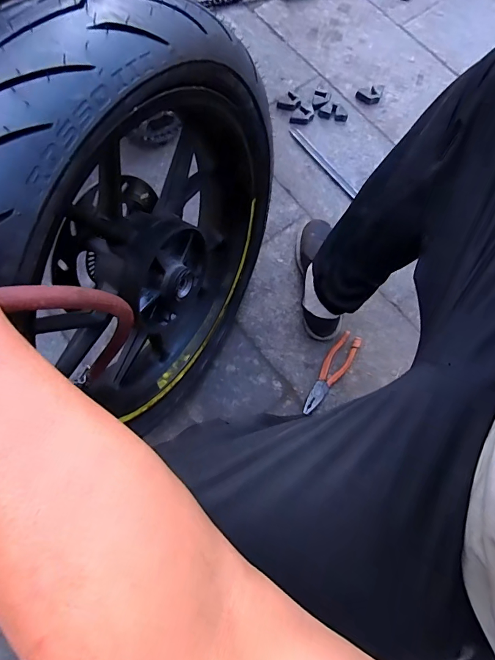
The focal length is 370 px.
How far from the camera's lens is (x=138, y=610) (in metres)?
0.148

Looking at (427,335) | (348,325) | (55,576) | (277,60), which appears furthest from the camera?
(277,60)

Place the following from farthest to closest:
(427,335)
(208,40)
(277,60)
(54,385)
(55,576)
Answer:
1. (277,60)
2. (427,335)
3. (208,40)
4. (54,385)
5. (55,576)

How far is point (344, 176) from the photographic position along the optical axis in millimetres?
910

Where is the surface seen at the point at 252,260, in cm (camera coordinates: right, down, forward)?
(1.0, -13.5, 71.9)

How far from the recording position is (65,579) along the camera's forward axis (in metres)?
0.147

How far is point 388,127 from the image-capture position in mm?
958

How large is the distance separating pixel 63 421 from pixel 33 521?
0.140 feet

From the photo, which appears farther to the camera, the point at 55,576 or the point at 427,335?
the point at 427,335

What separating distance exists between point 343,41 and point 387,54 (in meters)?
0.129

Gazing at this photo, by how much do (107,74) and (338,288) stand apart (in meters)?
0.493

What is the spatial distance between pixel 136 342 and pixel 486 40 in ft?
4.259

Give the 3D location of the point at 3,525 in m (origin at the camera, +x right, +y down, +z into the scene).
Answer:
(-0.101, 0.081, 0.153)

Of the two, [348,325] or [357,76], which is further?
[357,76]

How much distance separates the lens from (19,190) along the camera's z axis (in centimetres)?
24.1

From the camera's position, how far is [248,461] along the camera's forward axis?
287 mm

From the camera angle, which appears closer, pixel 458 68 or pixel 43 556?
pixel 43 556

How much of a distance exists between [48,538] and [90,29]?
31.9cm

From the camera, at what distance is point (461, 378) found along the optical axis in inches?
14.24

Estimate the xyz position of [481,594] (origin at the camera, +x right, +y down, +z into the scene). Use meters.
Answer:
(0.198, 0.224, 0.312)

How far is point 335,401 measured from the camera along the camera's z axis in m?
0.752

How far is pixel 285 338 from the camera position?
79.2cm
